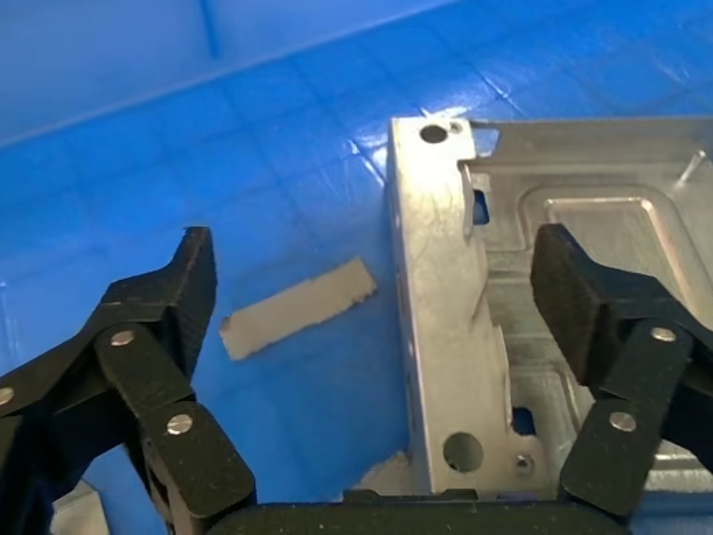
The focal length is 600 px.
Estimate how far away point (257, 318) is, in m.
0.263
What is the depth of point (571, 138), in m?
0.287
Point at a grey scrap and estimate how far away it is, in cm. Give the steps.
Position in the image: (298, 309)
Opposite edges: (222, 343), (371, 273)
Span in pixels = √((371 - 222)² + (343 - 273)²) = 165 px
True span ≈ 7.3 cm
Depth = focal length · true span / span in pixels = 600 · 7.3 / 165 = 26.5 cm
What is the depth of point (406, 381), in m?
0.233
